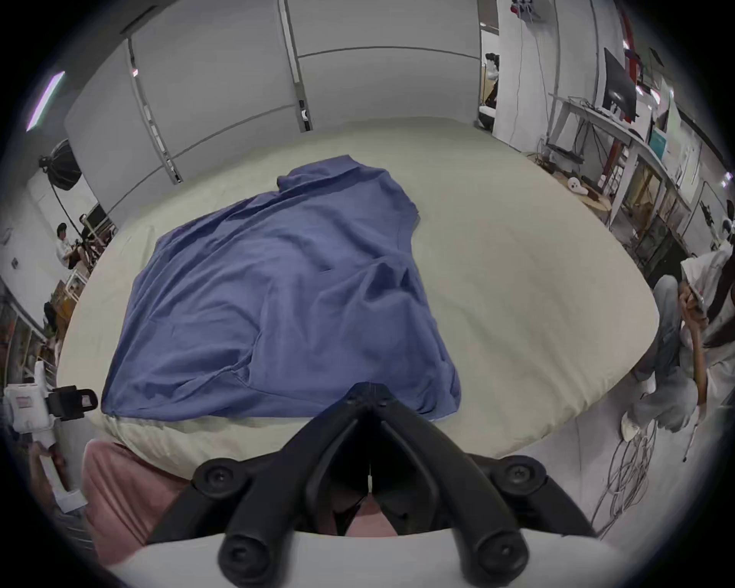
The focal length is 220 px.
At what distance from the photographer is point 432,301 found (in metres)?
0.236

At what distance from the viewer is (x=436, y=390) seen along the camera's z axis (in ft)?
0.570

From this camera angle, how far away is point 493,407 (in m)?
0.166

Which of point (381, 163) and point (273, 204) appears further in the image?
point (381, 163)

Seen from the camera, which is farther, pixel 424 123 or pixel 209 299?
pixel 424 123

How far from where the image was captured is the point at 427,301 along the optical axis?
0.236 metres

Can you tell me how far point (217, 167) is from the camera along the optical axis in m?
0.711

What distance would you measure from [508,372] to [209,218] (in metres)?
0.600

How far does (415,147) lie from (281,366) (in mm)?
609

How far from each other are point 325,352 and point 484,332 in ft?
0.549

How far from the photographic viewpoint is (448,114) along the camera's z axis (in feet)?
3.618

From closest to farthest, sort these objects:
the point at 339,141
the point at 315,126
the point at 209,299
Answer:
the point at 209,299 → the point at 339,141 → the point at 315,126

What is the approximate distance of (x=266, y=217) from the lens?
354 millimetres

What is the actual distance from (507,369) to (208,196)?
31.37 inches

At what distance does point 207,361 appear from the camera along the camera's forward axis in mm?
207

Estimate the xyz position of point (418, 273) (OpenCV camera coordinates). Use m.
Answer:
(0.061, -0.026, 0.257)

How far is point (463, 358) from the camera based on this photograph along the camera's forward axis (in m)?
0.197

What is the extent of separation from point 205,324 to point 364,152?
0.538 meters

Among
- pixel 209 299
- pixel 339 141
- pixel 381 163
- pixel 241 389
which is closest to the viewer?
pixel 241 389

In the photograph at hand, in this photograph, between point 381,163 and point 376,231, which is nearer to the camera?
point 376,231

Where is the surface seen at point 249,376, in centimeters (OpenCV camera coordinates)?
(-12.3, 8.6, 19.5)

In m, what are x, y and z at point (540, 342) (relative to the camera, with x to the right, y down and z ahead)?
(0.195, 0.054, 0.191)

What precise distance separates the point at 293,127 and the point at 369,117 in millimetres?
486
